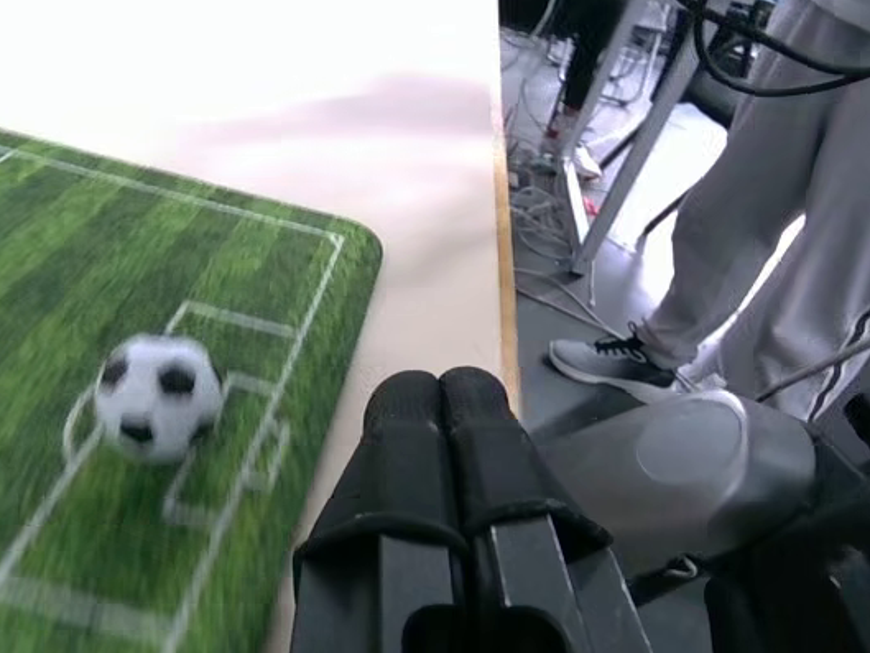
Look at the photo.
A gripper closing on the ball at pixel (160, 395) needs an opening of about 23 millimeters.
